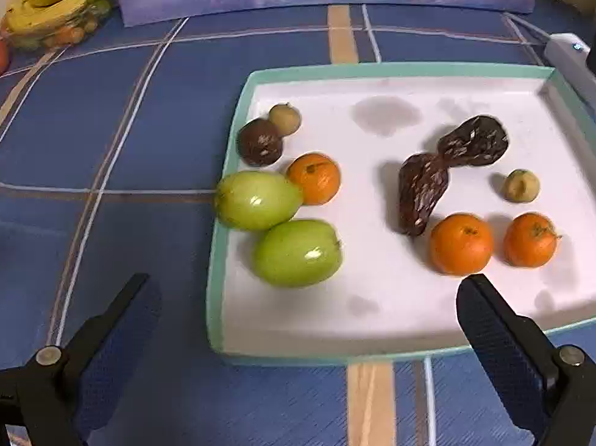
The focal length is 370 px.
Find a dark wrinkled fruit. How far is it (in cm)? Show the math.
Position in the image: (425, 179)
Edges: (399, 195), (442, 195)
Span in the image = 442 - 399 = 43 px
True span ≈ 2.8 cm
Depth = focal length · true span / span in the image = 370 · 2.8 / 43 = 24.1 cm
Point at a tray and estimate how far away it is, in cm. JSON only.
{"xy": [384, 305], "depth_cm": 20.7}
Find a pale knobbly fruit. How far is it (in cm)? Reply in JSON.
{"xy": [520, 187], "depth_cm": 23.0}
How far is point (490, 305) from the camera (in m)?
0.086
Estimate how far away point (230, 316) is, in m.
0.207
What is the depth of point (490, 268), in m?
0.214
